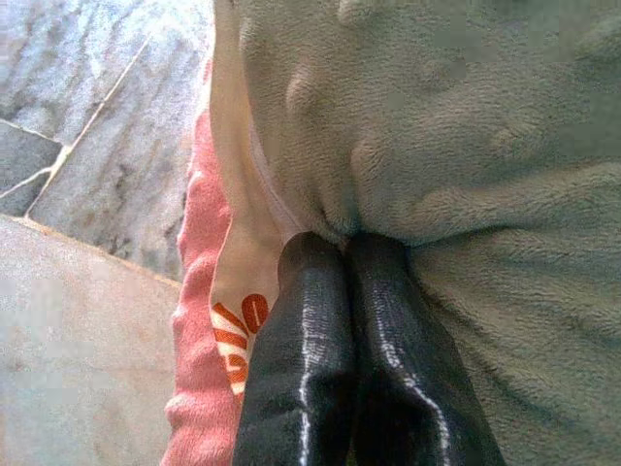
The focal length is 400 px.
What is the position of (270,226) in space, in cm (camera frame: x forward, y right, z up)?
(10.9, -1.2, 0.2)

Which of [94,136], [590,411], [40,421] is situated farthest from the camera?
[94,136]

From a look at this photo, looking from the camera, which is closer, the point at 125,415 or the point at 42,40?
the point at 125,415

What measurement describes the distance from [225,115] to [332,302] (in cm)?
6.2

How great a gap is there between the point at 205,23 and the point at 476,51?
23.06 inches

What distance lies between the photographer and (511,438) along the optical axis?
7.4 centimetres

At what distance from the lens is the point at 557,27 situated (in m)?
0.06

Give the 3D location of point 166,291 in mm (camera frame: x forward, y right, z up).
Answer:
(446, -168, -66)

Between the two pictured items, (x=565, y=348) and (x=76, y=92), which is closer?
(x=565, y=348)

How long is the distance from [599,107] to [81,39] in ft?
2.08

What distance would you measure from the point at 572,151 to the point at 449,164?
0.02 meters

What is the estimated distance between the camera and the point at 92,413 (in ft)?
1.32

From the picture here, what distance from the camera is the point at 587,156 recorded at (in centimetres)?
6.7

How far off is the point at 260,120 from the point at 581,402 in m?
0.08

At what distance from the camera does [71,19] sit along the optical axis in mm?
535

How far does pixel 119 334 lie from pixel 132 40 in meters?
0.39

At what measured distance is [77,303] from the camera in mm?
432

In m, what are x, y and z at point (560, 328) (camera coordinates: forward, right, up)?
(0.071, 0.044, -0.017)

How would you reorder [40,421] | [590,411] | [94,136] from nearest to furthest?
[590,411], [40,421], [94,136]

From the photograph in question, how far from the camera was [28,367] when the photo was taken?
0.41 metres

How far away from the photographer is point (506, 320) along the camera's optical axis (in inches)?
3.00

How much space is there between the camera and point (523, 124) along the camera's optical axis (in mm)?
66

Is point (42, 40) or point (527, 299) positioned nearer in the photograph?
point (527, 299)
